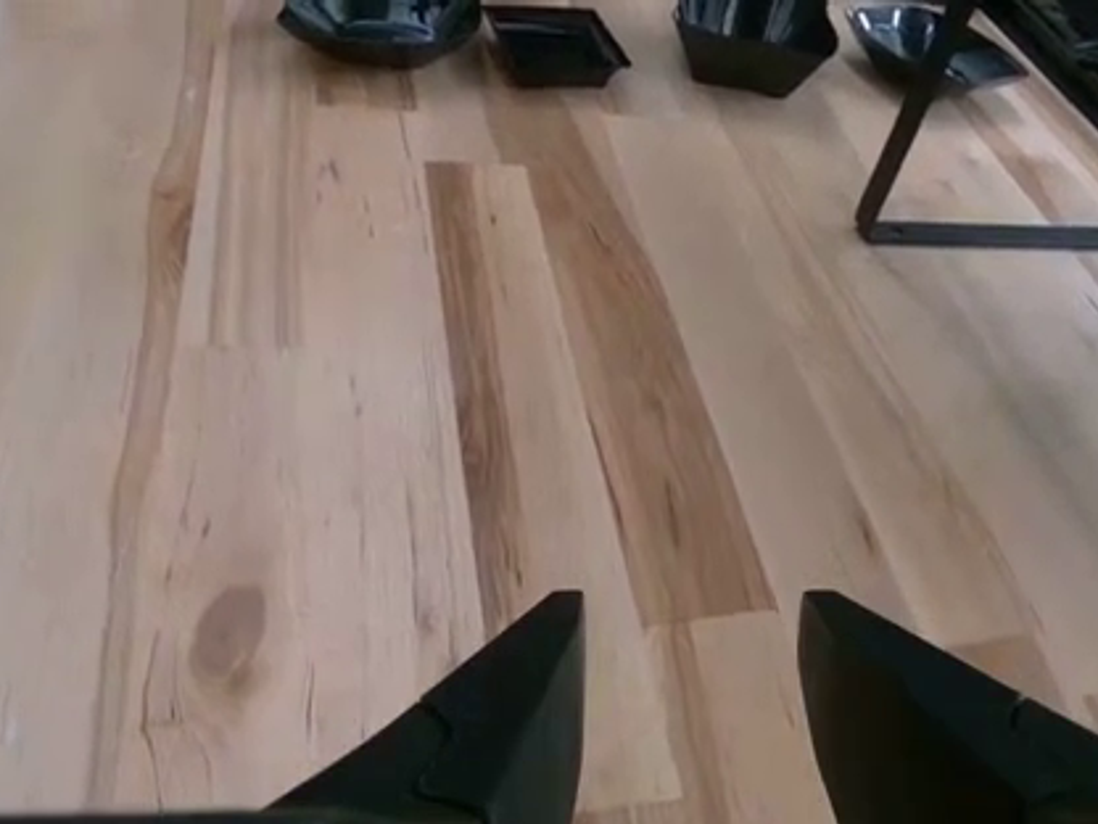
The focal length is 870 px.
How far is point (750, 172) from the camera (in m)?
0.415
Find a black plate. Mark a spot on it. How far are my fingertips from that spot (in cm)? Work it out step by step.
Where the fingertips would meet: at (715, 634), depth ≈ 10.9 cm
Black plate: at (558, 48), depth ≈ 43.0 cm
Forward = object depth - fingertip depth = 43.0 - 10.9 = 32.1 cm
Right of the fingertips ≈ -4.7 cm
Down from the fingertips ≈ -23.7 cm
Straight-line distance = √(forward² + right² + down²) = √(32.1² + (-4.7)² + (-23.7)²) = 40.2 cm
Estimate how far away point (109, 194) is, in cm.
31.9
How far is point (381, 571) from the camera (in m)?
0.245
